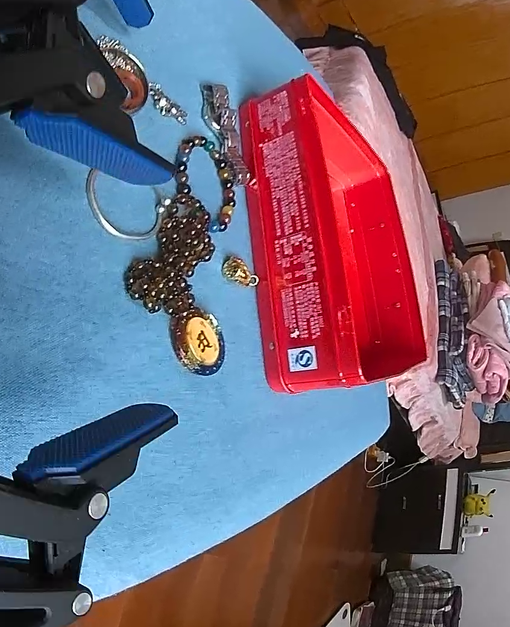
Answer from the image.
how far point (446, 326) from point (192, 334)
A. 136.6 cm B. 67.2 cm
A
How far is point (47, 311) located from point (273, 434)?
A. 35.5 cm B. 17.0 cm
B
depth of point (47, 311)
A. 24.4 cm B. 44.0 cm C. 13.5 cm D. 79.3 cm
C
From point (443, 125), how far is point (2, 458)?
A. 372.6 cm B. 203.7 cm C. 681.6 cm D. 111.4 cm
A
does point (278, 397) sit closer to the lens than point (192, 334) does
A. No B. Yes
A
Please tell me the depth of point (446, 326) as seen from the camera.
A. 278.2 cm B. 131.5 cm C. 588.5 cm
B
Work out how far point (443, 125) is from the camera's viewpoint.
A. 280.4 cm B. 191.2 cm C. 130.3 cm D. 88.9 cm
A
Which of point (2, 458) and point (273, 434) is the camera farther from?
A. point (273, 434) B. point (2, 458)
A
